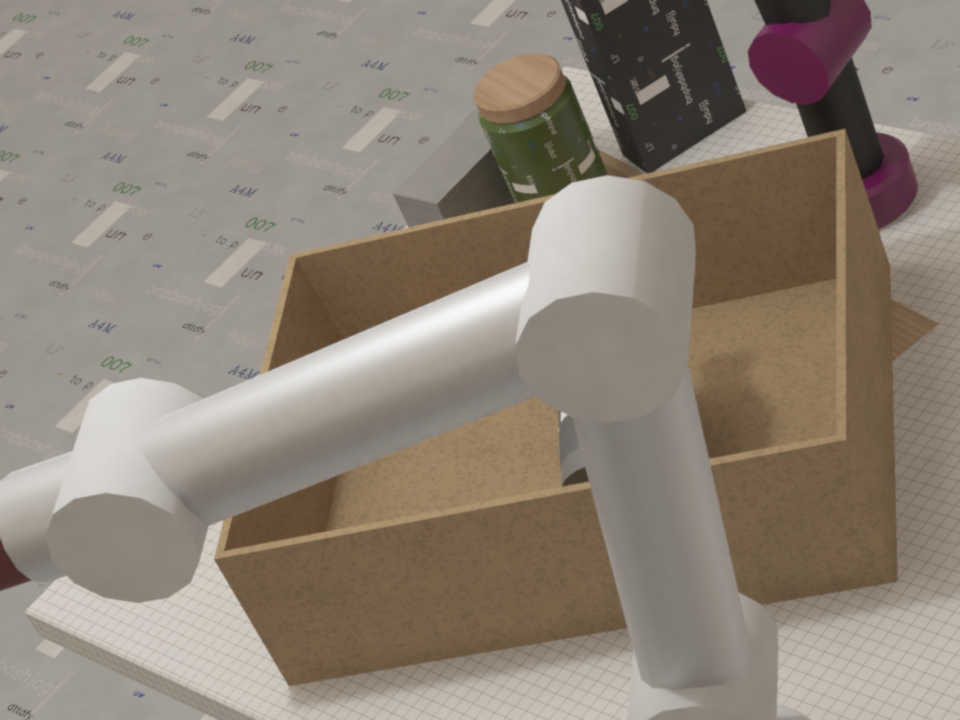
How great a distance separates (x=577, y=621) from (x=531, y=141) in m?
0.426

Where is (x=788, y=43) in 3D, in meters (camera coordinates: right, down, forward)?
(0.204, -0.210, 1.732)

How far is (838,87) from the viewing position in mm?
1767

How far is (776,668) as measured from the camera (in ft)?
4.640

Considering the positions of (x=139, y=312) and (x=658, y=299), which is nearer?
(x=658, y=299)

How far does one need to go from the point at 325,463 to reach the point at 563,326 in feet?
0.545

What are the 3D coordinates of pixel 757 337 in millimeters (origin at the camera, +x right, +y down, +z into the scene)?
(189, -15, 1778)

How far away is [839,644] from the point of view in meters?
1.545

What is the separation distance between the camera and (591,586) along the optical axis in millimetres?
1596

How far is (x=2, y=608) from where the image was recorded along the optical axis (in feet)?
9.669

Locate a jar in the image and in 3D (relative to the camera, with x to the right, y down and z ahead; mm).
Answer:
(536, 127), at (41, -168, 1890)

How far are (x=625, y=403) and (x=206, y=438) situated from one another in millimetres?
225

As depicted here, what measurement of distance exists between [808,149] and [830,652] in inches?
14.23

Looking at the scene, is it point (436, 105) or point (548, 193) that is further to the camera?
point (436, 105)

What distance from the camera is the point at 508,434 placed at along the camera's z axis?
1793 millimetres

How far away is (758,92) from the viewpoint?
3.184 metres

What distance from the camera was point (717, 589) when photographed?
1.332 meters
